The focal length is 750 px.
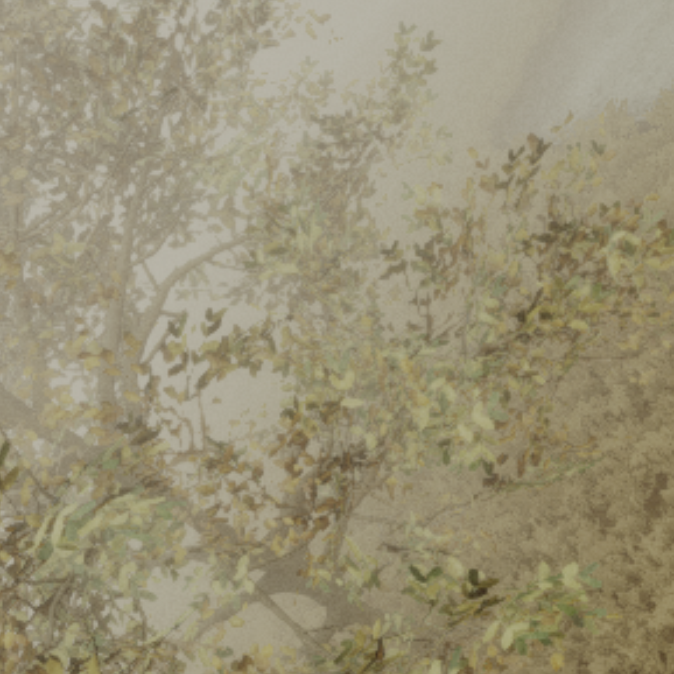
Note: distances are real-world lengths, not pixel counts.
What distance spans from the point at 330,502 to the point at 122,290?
4.42 metres

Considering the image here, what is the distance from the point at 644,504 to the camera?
9.12 meters

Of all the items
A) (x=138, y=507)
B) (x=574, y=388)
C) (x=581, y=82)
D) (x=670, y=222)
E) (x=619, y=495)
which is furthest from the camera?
(x=581, y=82)

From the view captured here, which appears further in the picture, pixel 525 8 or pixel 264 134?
pixel 525 8

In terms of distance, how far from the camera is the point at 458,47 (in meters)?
27.1

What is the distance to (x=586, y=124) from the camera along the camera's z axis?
50.2 ft

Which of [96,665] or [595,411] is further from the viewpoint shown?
[595,411]

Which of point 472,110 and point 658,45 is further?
point 472,110

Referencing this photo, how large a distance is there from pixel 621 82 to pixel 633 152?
407 cm

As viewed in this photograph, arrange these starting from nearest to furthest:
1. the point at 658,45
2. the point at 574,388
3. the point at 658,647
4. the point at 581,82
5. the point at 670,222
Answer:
the point at 658,647 → the point at 574,388 → the point at 670,222 → the point at 658,45 → the point at 581,82

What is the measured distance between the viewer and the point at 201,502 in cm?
558

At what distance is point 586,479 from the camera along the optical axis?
9905 millimetres

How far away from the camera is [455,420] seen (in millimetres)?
5582

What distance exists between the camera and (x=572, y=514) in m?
9.89

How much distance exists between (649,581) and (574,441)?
268 cm

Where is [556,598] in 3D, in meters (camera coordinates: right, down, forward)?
(1.20, 1.47, 4.13)

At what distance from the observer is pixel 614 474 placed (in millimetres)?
8851

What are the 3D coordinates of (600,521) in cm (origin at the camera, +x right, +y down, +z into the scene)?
(324, 238, 950)

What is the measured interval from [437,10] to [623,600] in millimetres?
31637

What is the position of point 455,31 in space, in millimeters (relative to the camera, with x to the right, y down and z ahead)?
(3982, -10531, 28523)

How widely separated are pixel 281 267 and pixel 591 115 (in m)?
12.2
